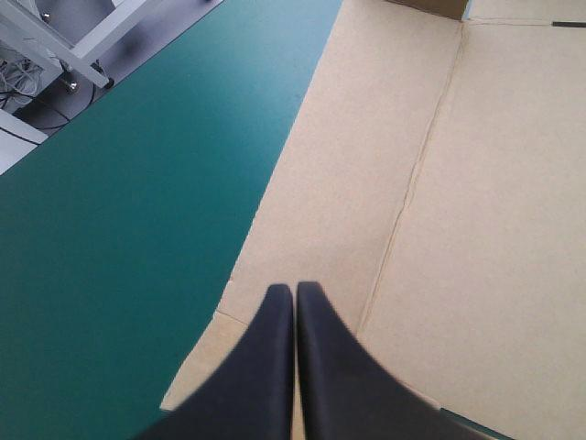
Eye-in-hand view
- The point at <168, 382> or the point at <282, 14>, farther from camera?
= point at <282, 14>
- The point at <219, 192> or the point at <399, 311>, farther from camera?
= point at <219, 192>
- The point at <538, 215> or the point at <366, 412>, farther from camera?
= point at <538, 215>
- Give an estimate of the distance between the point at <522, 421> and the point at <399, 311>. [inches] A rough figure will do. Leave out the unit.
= 3
